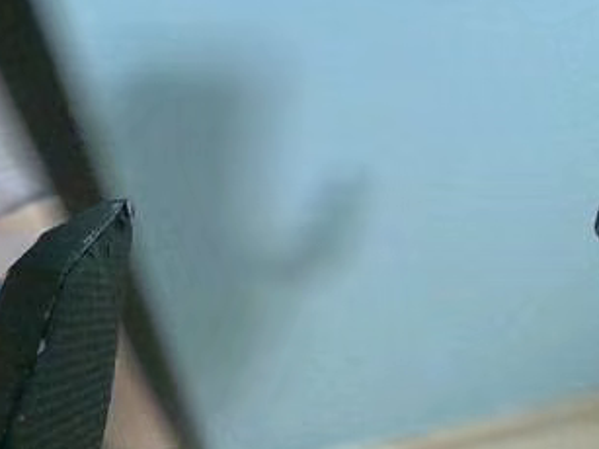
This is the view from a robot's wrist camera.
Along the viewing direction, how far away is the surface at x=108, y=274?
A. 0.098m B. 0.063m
A
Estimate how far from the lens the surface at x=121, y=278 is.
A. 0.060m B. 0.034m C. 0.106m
C
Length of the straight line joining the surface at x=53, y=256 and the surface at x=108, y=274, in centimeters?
0.8cm
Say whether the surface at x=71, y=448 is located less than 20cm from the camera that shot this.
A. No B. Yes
B
